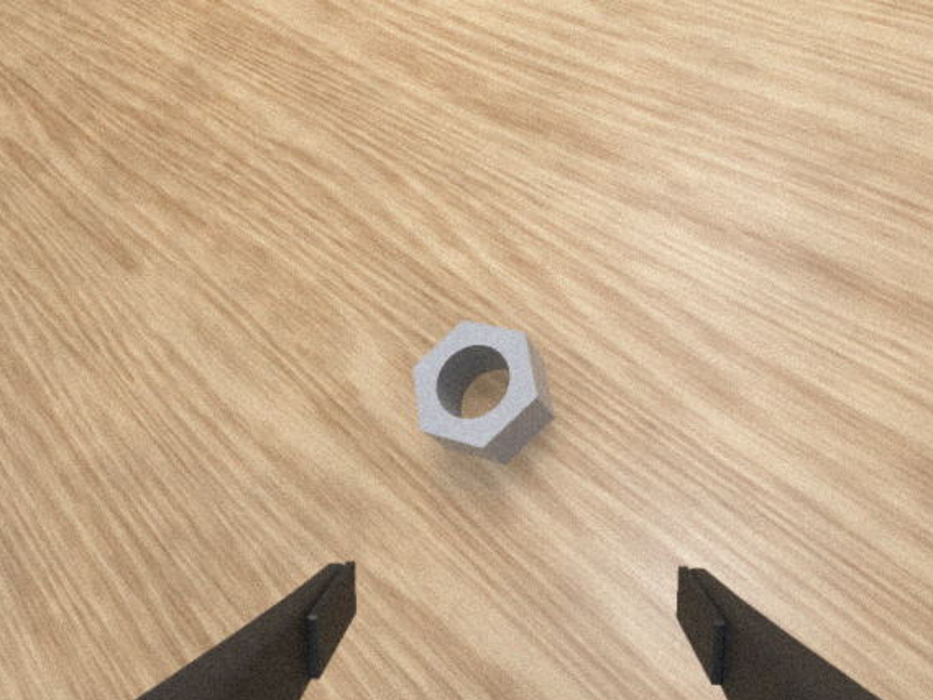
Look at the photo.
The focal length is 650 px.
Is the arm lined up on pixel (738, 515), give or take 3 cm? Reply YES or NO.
NO
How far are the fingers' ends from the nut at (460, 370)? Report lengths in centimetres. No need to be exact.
10
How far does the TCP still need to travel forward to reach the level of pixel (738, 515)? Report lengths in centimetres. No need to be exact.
5
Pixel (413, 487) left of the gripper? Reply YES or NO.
YES
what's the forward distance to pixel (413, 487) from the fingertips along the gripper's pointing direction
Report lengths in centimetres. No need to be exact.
9
